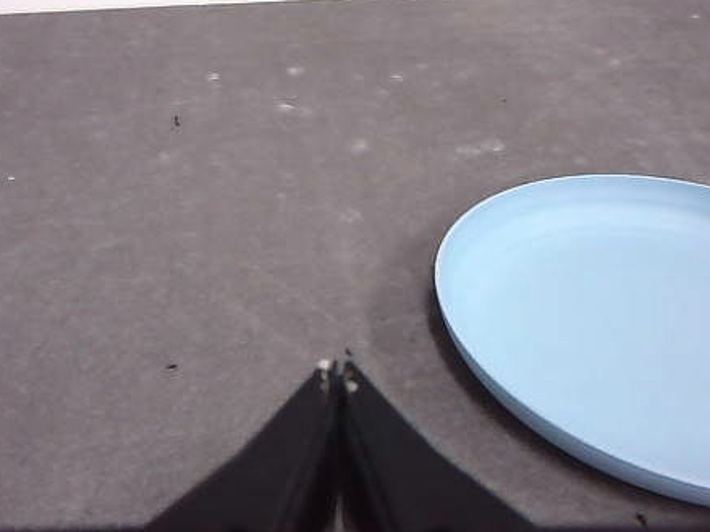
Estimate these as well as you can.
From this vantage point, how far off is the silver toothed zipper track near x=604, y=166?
No silver toothed zipper track in this image.

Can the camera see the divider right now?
No.

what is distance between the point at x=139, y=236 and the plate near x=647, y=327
Approx. 9.8 inches.

